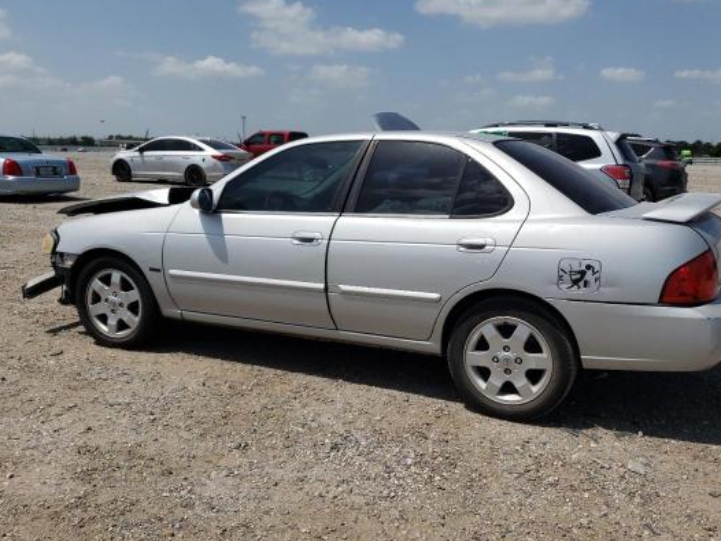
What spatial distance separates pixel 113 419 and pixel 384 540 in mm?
1881

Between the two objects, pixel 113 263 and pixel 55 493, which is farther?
pixel 113 263

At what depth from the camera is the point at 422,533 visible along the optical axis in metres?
2.88

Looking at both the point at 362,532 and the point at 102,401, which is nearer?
the point at 362,532

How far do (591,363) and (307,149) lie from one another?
221cm

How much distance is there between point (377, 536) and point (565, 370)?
1.41 meters

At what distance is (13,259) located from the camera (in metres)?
8.60

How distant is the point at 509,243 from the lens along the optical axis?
377cm

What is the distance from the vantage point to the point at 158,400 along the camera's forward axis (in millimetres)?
4273

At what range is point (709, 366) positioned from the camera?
11.7 feet

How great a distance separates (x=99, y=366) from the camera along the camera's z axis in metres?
4.86

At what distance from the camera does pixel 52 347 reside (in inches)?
208

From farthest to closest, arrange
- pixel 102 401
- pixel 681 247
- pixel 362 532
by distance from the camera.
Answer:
pixel 102 401 > pixel 681 247 > pixel 362 532

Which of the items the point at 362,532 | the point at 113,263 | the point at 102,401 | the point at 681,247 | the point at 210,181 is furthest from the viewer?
the point at 210,181

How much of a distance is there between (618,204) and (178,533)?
296 centimetres

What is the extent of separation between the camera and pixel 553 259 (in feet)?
12.0

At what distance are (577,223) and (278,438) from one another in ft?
6.31

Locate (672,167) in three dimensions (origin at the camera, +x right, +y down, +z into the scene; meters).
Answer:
(6.58, -2.17, 14.85)

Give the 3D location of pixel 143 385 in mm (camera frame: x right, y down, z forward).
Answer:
(-1351, 717, 4511)

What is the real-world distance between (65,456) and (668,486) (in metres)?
2.88

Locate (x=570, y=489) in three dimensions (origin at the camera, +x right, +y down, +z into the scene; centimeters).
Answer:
(95, 99, 320)

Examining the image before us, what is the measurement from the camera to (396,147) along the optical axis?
4338 mm

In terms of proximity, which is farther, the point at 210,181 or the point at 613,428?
the point at 210,181
